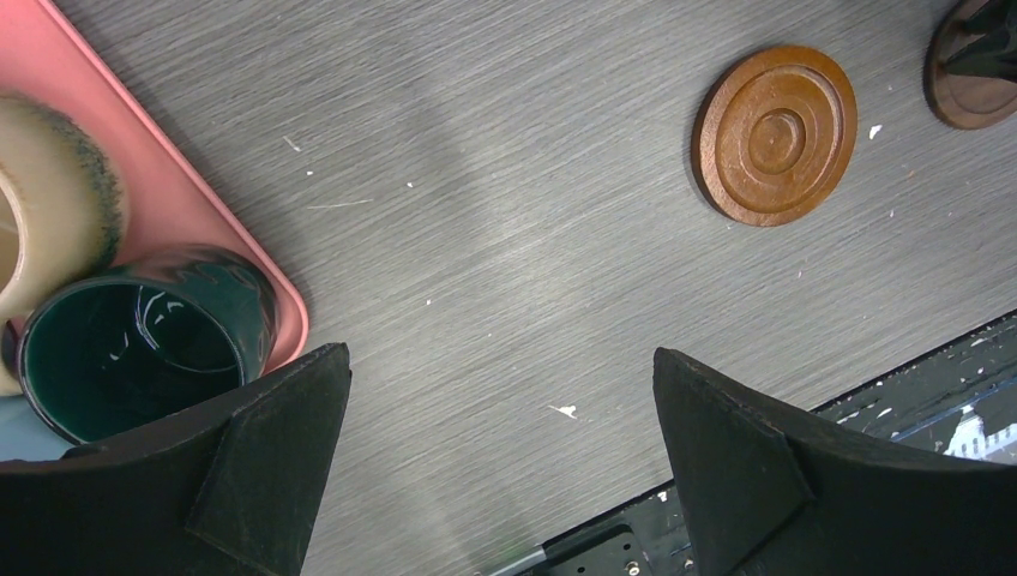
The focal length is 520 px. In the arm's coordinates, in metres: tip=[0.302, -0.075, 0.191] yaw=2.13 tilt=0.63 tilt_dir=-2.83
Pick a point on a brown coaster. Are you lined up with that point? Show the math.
Brown coaster: pixel (775, 135)
Where the gripper would land if lowered vertically: (454, 244)
Offset right in the image ≈ 0.205 m
Offset up in the image ≈ 0.065 m
Image right, in the arm's axes = (cos(yaw), sin(yaw)) = (cos(2.13), sin(2.13)) = (-0.531, 0.848)
Image up, in the arm's axes = (-sin(yaw), cos(yaw)) = (-0.848, -0.531)
Move = offset right · image right + offset up · image up = 0.205 · (-0.531, 0.848) + 0.065 · (-0.848, -0.531) = (-0.164, 0.139) m
Target = tip + move = (0.302, -0.075) + (-0.164, 0.139) = (0.138, 0.064) m
Length of the move = √((-0.164)² + 0.139²) = 0.215 m
Lined up (within 0.02 m)? 0.215 ≥ 0.02, so no
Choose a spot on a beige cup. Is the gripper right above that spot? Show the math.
Beige cup: pixel (65, 198)
Where the gripper would land if lowered vertically: (454, 244)
Offset right in the image ≈ -0.163 m
Offset up in the image ≈ 0.039 m
Image right, in the arm's axes = (cos(yaw), sin(yaw)) = (cos(2.13), sin(2.13)) = (-0.531, 0.848)
Image up, in the arm's axes = (-sin(yaw), cos(yaw)) = (-0.848, -0.531)
Move = offset right · image right + offset up · image up = -0.163 · (-0.531, 0.848) + 0.039 · (-0.848, -0.531) = (0.053, -0.159) m
Target = tip + move = (0.302, -0.075) + (0.053, -0.159) = (0.355, -0.234) m
Length of the move = √(0.053² + (-0.159)²) = 0.168 m
Lined up (within 0.02 m)? 0.168 ≥ 0.02, so no
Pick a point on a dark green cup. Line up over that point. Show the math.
Dark green cup: pixel (150, 336)
Where the gripper would land if lowered vertically: (454, 244)
Offset right in the image ≈ -0.174 m
Offset up in the image ≈ -0.044 m
Image right, in the arm's axes = (cos(yaw), sin(yaw)) = (cos(2.13), sin(2.13)) = (-0.531, 0.848)
Image up, in the arm's axes = (-sin(yaw), cos(yaw)) = (-0.848, -0.531)
Move = offset right · image right + offset up · image up = -0.174 · (-0.531, 0.848) + (-0.044) · (-0.848, -0.531) = (0.130, -0.124) m
Target = tip + move = (0.302, -0.075) + (0.130, -0.124) = (0.432, -0.199) m
Length of the move = √(0.130² + (-0.124)²) = 0.180 m
Already lined up (within 0.02 m)? 0.180 ≥ 0.02, so no
